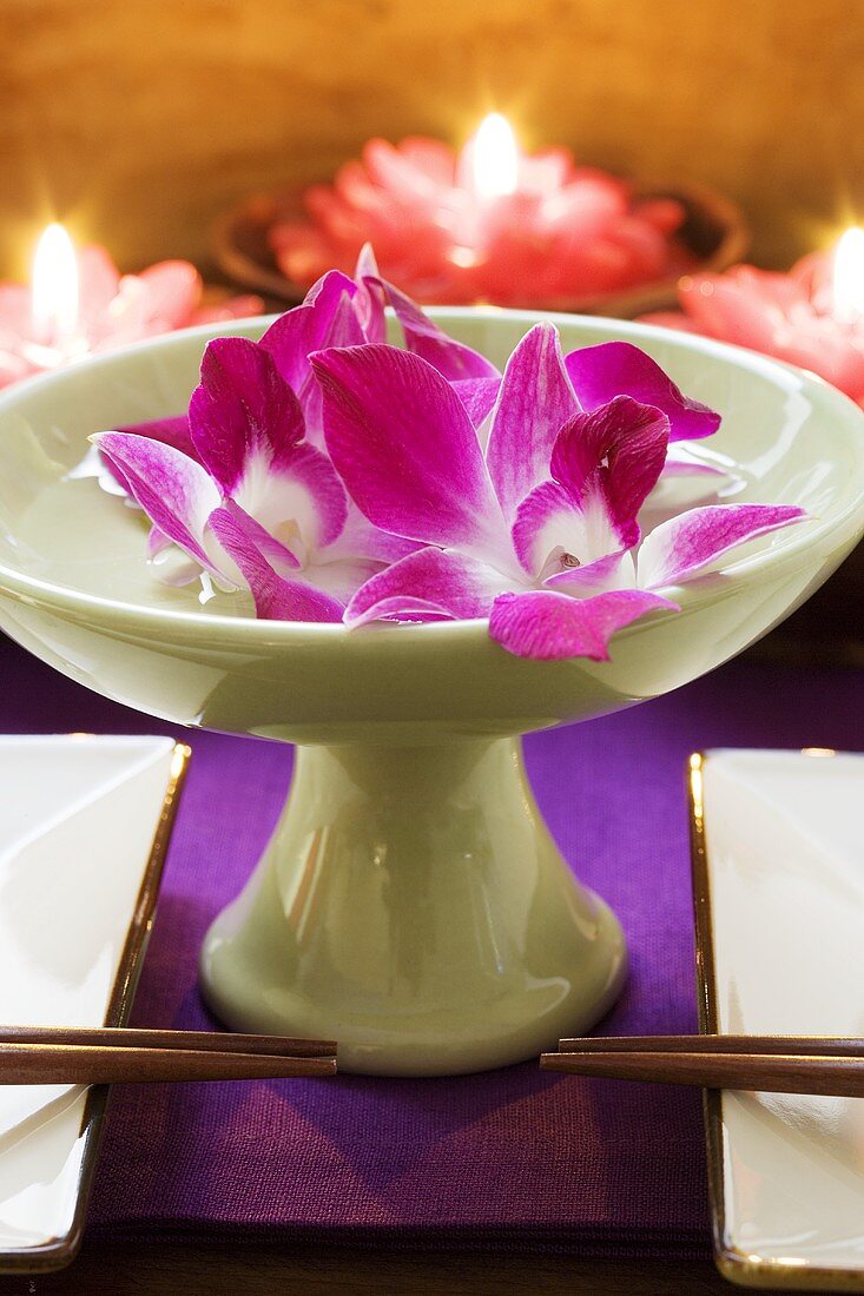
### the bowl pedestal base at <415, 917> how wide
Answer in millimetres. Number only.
61

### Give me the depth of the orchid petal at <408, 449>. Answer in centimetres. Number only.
32.4

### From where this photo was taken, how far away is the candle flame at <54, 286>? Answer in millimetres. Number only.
486

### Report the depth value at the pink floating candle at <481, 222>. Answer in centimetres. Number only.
51.7

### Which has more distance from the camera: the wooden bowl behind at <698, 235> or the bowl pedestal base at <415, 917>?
wooden bowl behind

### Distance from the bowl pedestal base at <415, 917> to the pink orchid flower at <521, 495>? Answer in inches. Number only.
2.9

